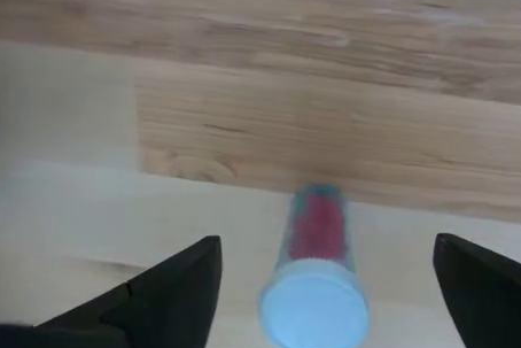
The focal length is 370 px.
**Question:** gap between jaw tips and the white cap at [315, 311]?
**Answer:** 2.9cm in a straight line.

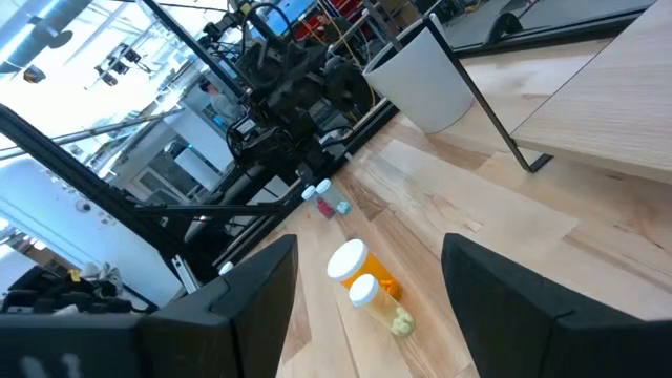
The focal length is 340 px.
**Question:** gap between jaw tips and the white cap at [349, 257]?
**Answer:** 20.5cm in a straight line.

